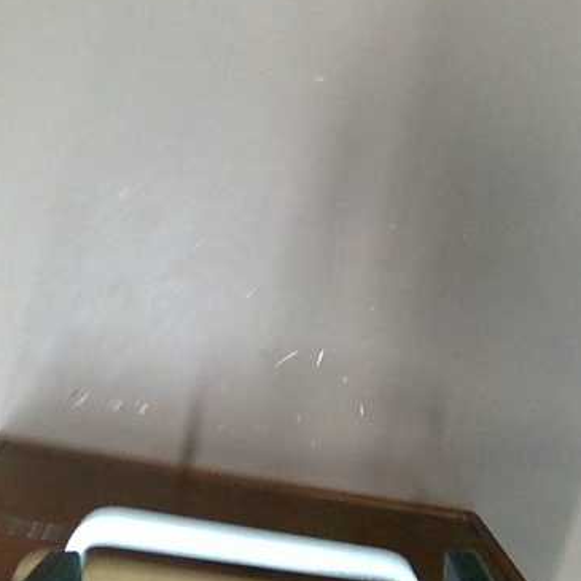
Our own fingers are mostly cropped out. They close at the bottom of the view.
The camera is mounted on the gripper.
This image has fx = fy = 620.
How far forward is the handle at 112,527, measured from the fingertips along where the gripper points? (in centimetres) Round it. 11 cm
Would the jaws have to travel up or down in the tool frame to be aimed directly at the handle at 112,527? down
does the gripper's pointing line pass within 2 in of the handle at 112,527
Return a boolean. false
